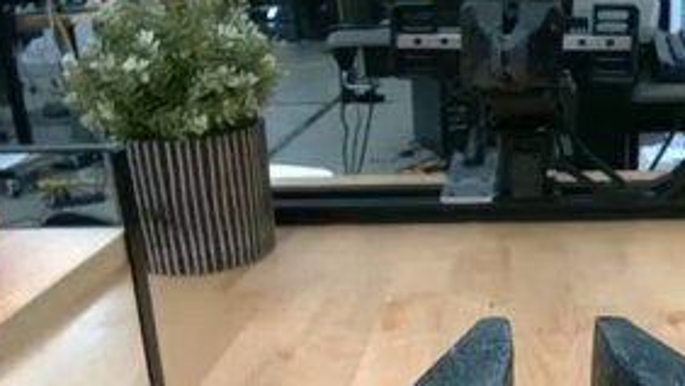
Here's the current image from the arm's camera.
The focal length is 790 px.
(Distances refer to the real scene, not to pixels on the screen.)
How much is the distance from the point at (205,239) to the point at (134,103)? 0.124 m
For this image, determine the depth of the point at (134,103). 0.657 m
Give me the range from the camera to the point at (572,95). 0.729 m
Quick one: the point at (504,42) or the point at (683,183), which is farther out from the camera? the point at (683,183)
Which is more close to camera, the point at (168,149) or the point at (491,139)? the point at (168,149)
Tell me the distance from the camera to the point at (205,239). 0.692 m
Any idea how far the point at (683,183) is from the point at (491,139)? 0.194 m
